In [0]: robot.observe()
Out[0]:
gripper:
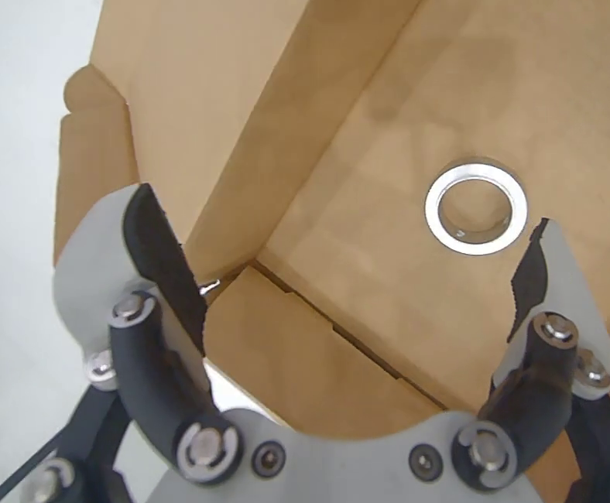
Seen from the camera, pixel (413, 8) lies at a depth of 155 mm.
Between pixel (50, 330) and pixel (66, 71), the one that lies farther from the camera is pixel (50, 330).
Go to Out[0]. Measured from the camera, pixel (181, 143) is 213 mm away.
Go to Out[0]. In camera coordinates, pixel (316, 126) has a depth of 186 mm.
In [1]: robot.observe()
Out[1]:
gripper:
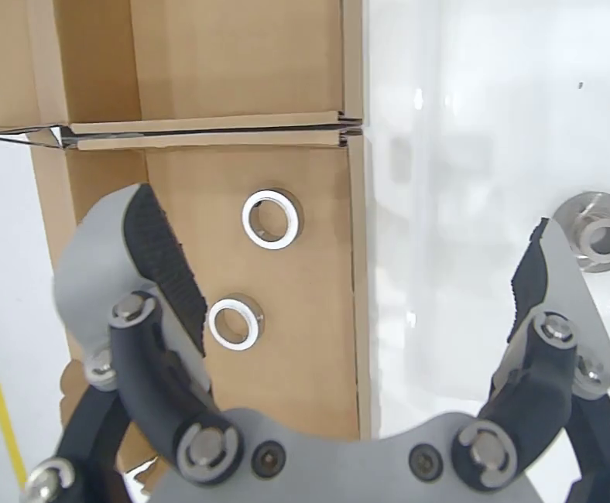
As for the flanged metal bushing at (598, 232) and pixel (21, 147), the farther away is pixel (21, 147).
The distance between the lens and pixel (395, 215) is 280 mm.
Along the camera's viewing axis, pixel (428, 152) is 257 mm out.
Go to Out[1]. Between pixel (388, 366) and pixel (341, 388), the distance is 48 mm.
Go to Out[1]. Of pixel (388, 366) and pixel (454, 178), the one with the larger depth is pixel (388, 366).
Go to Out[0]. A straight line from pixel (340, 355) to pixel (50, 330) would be 2260 mm long.
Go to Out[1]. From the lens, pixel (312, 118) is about 210 mm away.
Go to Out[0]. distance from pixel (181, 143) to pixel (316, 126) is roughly 81 mm
